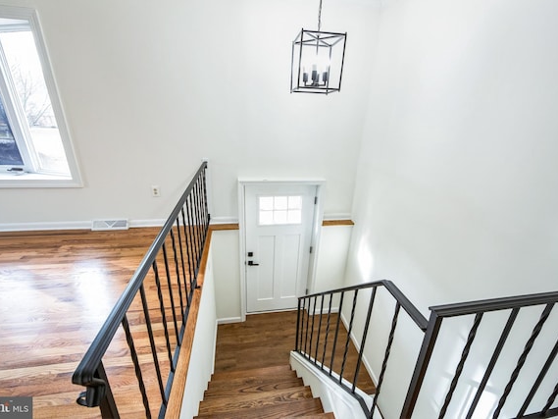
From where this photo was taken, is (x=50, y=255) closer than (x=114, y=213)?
Yes

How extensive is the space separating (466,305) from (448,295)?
132 cm

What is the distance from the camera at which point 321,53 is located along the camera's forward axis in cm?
268

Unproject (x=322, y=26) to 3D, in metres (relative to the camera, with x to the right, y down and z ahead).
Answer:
(0.45, -1.91, 2.61)

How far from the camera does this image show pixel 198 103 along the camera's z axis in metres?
2.68

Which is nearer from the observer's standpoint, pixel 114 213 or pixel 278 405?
pixel 278 405

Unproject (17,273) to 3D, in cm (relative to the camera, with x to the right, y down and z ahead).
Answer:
(-215, 52, 205)

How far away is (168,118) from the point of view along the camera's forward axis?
2677 millimetres

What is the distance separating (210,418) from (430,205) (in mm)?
2475

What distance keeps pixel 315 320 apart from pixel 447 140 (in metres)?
3.07

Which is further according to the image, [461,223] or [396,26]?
[396,26]

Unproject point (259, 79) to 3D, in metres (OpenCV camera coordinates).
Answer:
(-0.21, -1.40, 2.71)

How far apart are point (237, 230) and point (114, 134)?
1.71m

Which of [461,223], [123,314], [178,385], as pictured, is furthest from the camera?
[461,223]

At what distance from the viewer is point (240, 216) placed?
3151 mm

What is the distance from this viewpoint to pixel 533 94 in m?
1.35

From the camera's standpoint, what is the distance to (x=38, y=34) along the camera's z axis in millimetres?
2236

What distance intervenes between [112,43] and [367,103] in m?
2.71

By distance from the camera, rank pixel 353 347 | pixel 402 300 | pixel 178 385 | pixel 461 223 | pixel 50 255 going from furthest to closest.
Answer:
pixel 353 347 > pixel 50 255 > pixel 461 223 > pixel 178 385 > pixel 402 300

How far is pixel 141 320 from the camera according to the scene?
164 cm

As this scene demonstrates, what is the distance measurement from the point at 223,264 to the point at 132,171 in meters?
1.58

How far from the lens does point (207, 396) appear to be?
91.2 inches

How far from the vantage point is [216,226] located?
3213 millimetres
